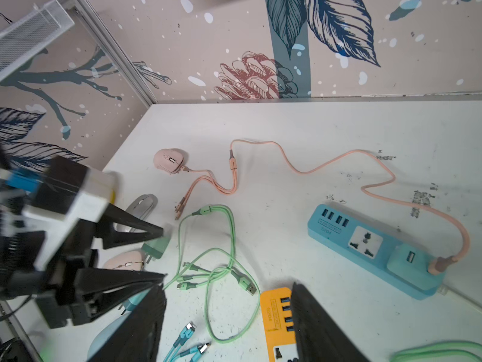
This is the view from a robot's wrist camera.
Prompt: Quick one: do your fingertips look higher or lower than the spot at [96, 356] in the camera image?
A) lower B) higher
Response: B

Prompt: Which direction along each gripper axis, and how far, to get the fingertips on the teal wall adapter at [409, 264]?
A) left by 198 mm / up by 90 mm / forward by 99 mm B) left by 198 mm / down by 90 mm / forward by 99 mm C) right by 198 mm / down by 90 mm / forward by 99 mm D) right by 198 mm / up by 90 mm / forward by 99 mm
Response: C

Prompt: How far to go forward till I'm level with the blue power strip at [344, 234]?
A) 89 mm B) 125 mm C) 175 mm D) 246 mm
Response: C

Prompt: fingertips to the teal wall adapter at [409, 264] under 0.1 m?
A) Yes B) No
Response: B

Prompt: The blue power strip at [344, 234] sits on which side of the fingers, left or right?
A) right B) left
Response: A

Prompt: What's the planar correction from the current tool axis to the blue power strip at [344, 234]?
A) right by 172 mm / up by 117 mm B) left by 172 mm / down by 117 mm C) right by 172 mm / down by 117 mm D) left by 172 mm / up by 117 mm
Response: C

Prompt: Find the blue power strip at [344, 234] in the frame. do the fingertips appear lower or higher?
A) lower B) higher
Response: A

